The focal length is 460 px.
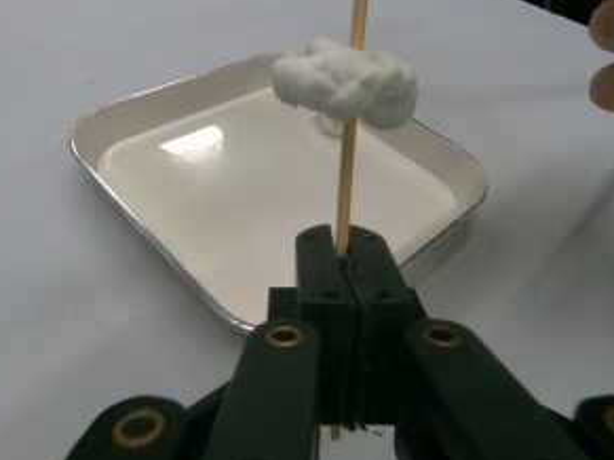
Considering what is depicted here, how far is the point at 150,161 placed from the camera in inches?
8.40

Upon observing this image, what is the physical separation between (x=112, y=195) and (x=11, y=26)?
20.1 cm

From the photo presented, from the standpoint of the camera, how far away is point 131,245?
7.10 inches

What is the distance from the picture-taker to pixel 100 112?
0.207 meters

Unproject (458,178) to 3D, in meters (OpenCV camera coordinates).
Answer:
(0.074, -0.025, 0.229)

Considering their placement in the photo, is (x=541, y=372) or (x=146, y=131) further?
(x=146, y=131)

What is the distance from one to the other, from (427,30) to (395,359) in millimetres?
368

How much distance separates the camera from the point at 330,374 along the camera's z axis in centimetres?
7.9

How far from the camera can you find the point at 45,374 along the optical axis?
0.140 m

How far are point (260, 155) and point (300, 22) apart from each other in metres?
0.178

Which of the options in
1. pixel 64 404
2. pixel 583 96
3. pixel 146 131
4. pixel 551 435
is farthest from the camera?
pixel 583 96

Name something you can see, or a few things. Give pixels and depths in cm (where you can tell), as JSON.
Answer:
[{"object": "white cotton wad", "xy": [344, 79], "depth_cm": 9.4}, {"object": "thin wooden skewer", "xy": [349, 142]}, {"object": "shallow metal tray", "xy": [220, 214], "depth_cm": 19.8}]

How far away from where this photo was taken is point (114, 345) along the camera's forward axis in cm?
15.0

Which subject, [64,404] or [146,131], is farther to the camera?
[146,131]

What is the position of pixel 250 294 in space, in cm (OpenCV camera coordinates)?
(-2.2, 2.4, 17.1)

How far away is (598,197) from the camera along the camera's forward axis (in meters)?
0.251

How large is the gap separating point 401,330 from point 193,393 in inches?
3.68

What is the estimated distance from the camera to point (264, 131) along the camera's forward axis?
0.243 m
